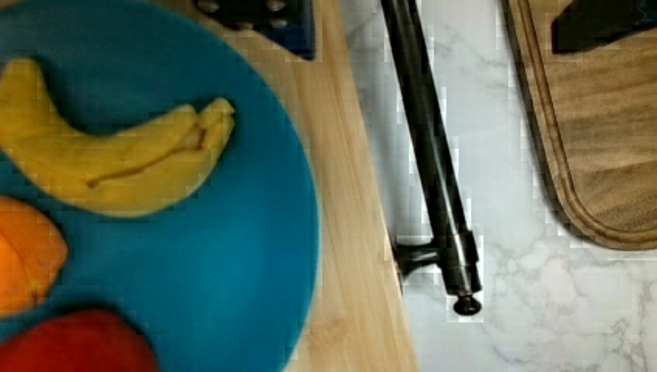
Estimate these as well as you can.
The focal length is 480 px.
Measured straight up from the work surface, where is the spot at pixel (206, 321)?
It's 135 millimetres up.

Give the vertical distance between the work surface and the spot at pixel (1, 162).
It's 148 millimetres up.

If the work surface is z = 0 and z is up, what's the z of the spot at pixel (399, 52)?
Its height is 88 millimetres.

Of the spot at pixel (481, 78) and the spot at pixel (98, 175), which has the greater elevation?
It's the spot at pixel (98, 175).

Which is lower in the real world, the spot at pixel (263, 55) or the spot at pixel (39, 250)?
It's the spot at pixel (263, 55).

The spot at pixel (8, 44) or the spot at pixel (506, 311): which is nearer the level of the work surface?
It's the spot at pixel (506, 311).

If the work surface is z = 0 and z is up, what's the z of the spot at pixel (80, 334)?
Its height is 180 millimetres.

